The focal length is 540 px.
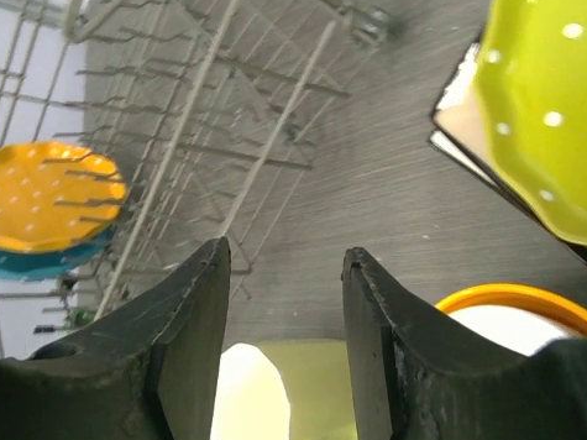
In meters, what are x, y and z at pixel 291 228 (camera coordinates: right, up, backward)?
(-0.002, -0.007, -0.487)

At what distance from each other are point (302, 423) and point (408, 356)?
26.3cm

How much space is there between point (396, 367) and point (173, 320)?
0.04 m

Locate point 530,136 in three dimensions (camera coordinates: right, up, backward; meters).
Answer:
(0.130, 0.046, -0.289)

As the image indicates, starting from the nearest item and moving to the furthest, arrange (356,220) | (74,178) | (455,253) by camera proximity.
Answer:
1. (455,253)
2. (356,220)
3. (74,178)

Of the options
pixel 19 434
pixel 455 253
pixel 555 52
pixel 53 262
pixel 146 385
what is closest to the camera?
pixel 19 434

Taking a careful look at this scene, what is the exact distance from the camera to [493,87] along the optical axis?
0.30 m

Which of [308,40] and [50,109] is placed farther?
[50,109]

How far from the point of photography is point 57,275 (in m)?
0.62

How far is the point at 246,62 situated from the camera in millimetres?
542

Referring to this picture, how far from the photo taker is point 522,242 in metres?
0.33

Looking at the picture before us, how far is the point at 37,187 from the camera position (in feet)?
2.15

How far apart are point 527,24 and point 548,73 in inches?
1.28

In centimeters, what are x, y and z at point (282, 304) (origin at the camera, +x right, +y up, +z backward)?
(-1.0, -7.6, -49.0)

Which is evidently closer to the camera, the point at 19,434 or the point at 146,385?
the point at 19,434

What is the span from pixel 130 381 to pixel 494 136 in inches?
10.72

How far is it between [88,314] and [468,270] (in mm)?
504

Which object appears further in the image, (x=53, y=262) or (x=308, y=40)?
(x=53, y=262)

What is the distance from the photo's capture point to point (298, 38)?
1.626 feet

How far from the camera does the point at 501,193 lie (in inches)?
12.58

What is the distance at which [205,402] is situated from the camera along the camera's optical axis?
0.11 metres

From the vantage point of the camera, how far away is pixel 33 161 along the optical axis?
2.235 feet

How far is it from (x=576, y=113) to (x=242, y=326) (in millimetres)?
361
